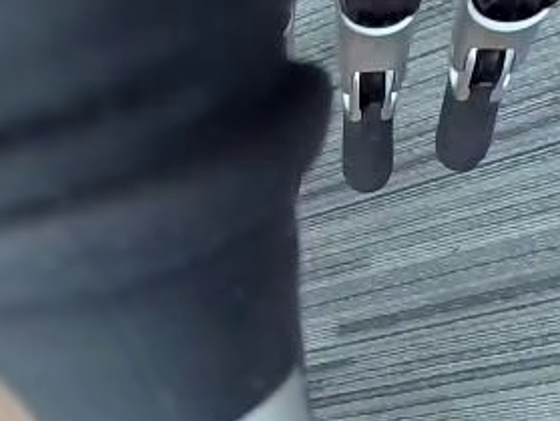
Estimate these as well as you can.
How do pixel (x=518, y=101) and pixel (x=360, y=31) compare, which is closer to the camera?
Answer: pixel (x=360, y=31)
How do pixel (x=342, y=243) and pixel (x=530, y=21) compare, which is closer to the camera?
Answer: pixel (x=530, y=21)
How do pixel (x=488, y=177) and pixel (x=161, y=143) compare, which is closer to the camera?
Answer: pixel (x=161, y=143)
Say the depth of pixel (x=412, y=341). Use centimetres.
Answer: 57.4
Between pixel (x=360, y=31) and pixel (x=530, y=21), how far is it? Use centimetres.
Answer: 3.8
